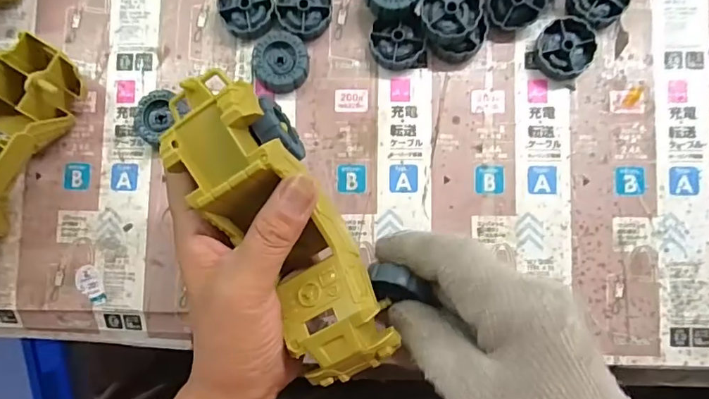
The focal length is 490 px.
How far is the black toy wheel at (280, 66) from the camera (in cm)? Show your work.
Opposite edges: (280, 30), (280, 94)
Actual span ≈ 4.5 cm
Apparent span = 94 - 30 = 64 px
Distance from the camera = focal length · actual span / apparent span = 490 · 4.5 / 64 = 34.5 cm
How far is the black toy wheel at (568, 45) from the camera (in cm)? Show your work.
Opposite edges: (565, 16), (565, 82)
Actual span ≈ 4.5 cm
Apparent span = 82 - 16 = 66 px
Distance from the camera = focal length · actual span / apparent span = 490 · 4.5 / 66 = 33.4 cm
